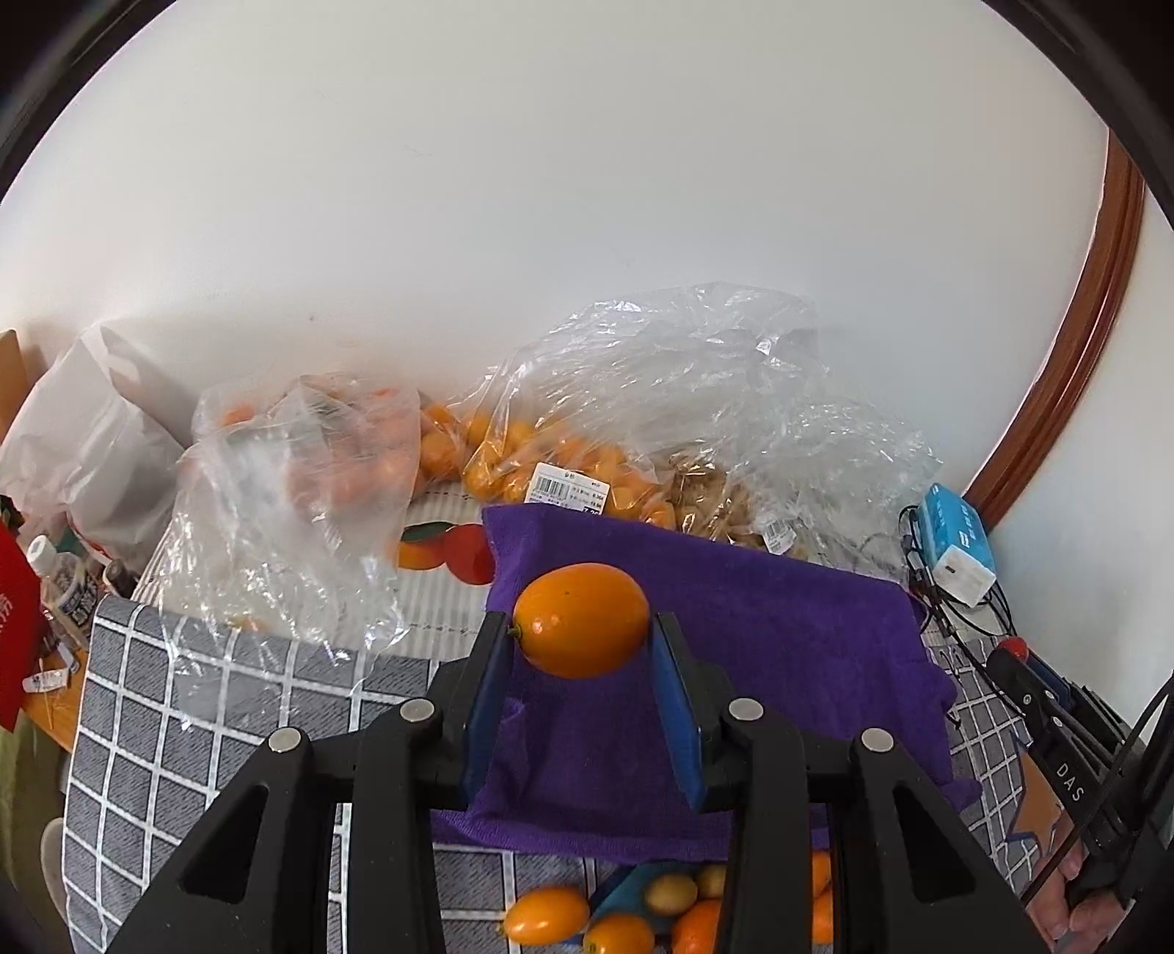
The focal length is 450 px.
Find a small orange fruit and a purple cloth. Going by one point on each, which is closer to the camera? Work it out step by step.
Small orange fruit: pixel (580, 617), depth ≈ 10.8 cm
Purple cloth: pixel (821, 643), depth ≈ 30.5 cm
Depths: 10.8 < 30.5
Answer: small orange fruit
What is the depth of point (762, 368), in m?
0.347
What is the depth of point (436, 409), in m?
0.349
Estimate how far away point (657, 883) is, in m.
0.165
